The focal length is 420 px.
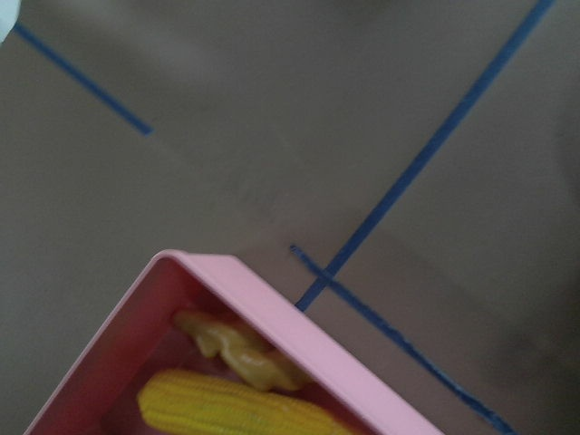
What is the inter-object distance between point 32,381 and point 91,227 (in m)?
0.174

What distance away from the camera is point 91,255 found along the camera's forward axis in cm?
40.7

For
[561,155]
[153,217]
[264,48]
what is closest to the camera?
[561,155]

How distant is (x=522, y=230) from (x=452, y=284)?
0.065 m

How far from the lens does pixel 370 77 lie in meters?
0.343

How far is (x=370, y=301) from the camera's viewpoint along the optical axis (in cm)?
34.3

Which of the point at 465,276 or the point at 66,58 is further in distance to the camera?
the point at 66,58

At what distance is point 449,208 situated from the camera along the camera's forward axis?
328 mm

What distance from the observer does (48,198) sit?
419 millimetres

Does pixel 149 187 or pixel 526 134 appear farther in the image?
pixel 149 187

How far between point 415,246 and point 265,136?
0.156m

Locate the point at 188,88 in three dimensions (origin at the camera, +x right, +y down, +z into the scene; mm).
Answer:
(-92, -119, 382)

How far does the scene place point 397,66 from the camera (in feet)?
1.109

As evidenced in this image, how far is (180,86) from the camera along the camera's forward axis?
0.384 m

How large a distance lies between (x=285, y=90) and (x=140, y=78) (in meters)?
0.142

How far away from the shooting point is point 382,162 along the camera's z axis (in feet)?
1.117

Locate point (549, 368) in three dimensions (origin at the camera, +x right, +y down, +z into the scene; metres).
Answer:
(0.192, 0.110, 0.311)

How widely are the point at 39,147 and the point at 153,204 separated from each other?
141 millimetres

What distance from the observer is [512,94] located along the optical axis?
31.8cm

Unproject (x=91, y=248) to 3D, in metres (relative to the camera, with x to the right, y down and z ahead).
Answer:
(-0.192, 0.028, 0.407)

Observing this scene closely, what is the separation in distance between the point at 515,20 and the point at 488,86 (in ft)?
0.172

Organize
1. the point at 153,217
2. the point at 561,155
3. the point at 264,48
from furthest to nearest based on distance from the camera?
the point at 153,217, the point at 264,48, the point at 561,155

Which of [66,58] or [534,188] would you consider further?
[66,58]
